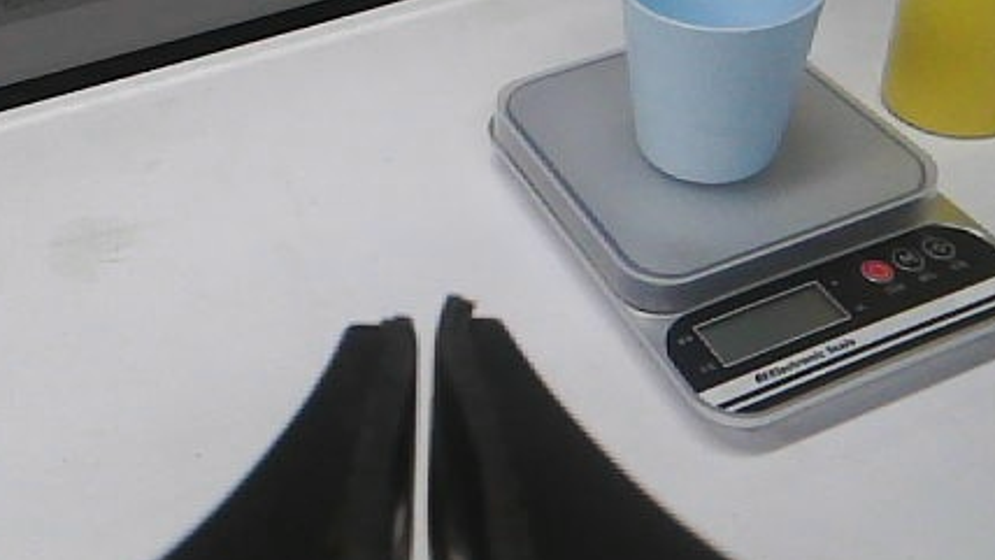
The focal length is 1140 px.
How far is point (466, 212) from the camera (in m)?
0.514
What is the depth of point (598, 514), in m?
0.078
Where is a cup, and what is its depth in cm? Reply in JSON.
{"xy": [724, 3], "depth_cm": 46.3}
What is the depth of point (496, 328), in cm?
11.8
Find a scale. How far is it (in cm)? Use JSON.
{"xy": [800, 293], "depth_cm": 43.2}
